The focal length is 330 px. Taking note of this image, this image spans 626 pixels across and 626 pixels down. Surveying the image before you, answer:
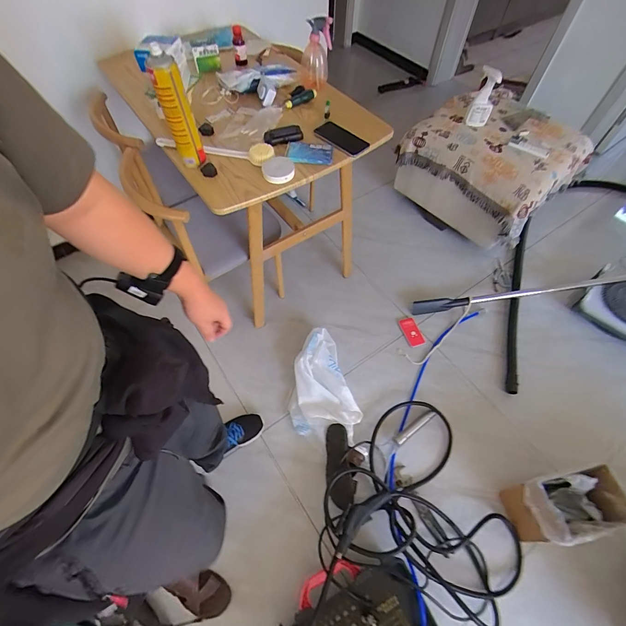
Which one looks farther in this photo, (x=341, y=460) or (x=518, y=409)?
(x=518, y=409)

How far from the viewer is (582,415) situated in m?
1.304

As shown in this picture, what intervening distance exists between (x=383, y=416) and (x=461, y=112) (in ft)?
4.796

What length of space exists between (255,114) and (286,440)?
3.546 feet

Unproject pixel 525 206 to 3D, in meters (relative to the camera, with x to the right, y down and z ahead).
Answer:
(0.872, -0.436, 1.359)

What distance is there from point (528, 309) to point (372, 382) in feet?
2.573

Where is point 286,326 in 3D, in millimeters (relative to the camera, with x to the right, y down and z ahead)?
(-116, 59, 1431)

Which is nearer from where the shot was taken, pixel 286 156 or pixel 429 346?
pixel 286 156

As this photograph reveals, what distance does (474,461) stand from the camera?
3.976 ft

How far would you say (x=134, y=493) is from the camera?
0.479 m

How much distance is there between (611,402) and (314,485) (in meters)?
1.243

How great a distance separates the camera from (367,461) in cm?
112.9

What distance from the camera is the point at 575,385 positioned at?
137.8cm

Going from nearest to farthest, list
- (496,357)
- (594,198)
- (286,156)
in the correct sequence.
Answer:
(286,156) → (496,357) → (594,198)

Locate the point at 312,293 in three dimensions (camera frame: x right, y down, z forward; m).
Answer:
(-0.001, -0.094, 1.585)

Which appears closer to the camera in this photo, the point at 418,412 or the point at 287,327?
the point at 418,412

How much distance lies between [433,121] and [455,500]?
1645 millimetres

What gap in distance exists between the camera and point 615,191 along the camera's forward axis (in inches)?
79.27

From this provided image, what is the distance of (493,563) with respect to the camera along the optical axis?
3.371ft

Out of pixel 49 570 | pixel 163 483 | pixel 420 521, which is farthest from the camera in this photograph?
pixel 420 521

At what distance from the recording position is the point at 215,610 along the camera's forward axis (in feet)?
3.097

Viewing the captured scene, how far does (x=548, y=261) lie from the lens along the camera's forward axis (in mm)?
1550

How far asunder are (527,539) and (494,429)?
341mm
